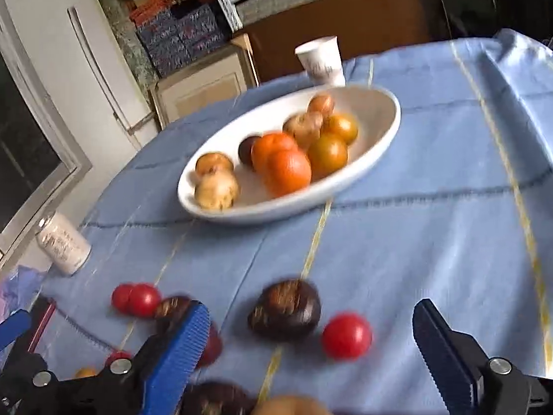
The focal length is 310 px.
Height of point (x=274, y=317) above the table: 0.020 metres.
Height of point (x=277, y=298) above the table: 0.021 metres.
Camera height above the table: 0.162 metres.
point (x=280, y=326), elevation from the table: 0.017 metres.
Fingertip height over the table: 0.053 metres.
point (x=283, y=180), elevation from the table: 0.036 metres.
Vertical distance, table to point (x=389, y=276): 0.000 metres.
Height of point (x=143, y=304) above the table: 0.018 metres.
